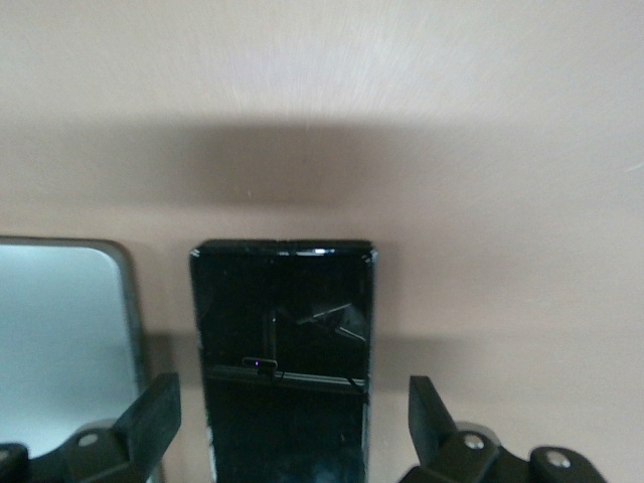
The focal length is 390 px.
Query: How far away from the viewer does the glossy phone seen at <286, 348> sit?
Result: Roughly 15.1 centimeters from the viewpoint.
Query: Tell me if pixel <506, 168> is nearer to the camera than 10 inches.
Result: yes
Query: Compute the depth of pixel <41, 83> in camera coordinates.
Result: It's 13.4 centimeters away.
